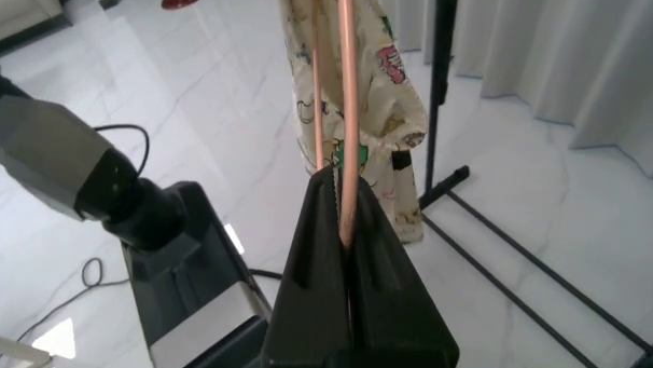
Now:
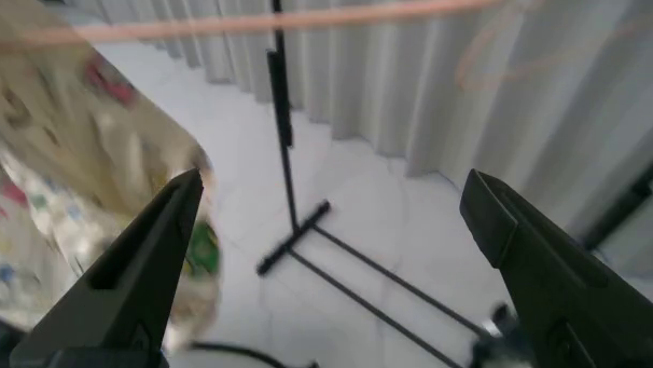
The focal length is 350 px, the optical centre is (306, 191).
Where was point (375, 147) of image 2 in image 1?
[534, 111]
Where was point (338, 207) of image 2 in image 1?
[476, 173]
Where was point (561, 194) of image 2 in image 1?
out of view
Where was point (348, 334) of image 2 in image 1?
[472, 308]
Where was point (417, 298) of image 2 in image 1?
[561, 289]
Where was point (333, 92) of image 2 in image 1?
[493, 42]
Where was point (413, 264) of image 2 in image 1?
[562, 251]
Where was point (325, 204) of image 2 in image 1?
[466, 171]
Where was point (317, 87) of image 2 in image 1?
[472, 37]
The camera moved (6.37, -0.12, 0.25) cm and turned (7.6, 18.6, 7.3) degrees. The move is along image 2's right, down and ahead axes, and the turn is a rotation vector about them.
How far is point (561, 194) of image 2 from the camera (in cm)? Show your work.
Same point in image 1: out of view, so can't triangulate
Depth ≈ 115.4 cm
